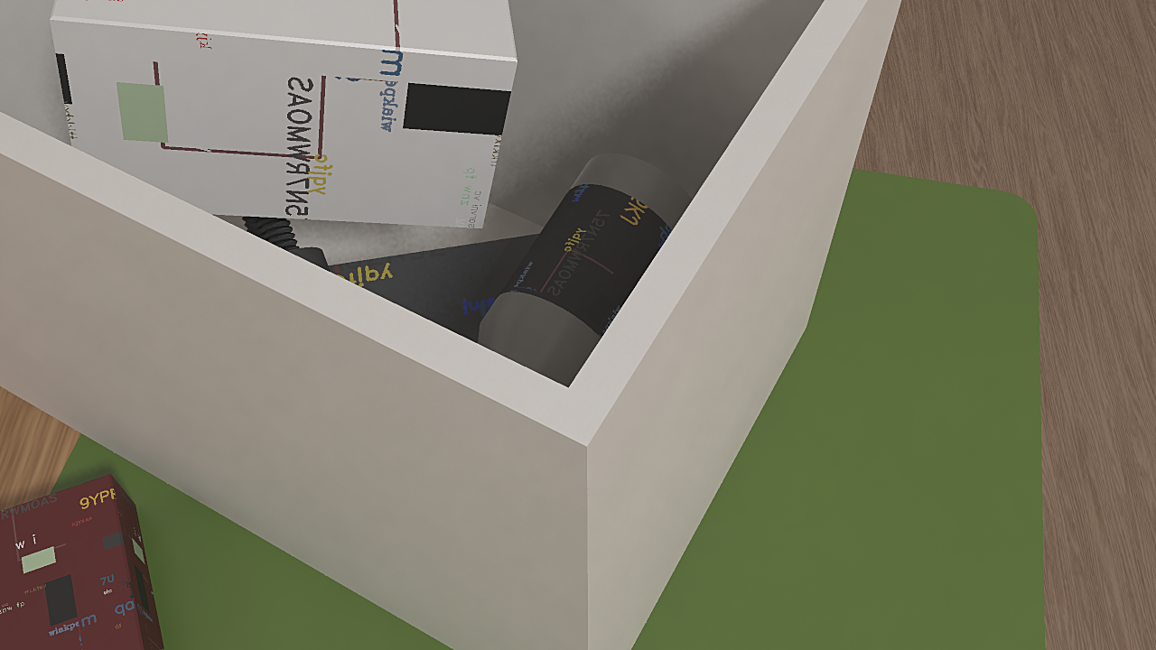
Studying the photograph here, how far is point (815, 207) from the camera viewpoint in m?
0.37

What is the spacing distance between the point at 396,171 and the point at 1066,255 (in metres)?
1.51

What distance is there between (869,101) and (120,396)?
0.910 feet

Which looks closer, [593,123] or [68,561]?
[68,561]

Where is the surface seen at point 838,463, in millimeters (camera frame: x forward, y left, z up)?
(463, -108, -58)

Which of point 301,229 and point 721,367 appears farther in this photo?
point 301,229

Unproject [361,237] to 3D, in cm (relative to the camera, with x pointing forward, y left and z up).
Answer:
(52.8, 10.2, 4.1)

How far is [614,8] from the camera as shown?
399 millimetres

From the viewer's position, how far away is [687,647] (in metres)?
0.42

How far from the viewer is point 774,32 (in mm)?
370

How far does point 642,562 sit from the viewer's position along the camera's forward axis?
355 millimetres

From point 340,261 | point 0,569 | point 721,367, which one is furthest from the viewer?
point 340,261

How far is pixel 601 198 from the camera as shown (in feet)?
1.24

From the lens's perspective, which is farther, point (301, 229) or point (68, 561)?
point (301, 229)

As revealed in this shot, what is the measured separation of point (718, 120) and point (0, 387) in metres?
0.33

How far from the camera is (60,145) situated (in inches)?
10.58

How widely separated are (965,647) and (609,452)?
0.24 m

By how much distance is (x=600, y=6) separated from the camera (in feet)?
1.32

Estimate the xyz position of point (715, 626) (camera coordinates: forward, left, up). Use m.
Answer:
(0.426, -0.052, -0.115)

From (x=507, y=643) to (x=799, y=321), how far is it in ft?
0.61

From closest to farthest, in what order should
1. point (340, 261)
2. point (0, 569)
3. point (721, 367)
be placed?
point (721, 367) < point (0, 569) < point (340, 261)

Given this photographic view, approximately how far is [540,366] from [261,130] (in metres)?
0.11

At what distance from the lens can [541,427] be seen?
0.744 feet
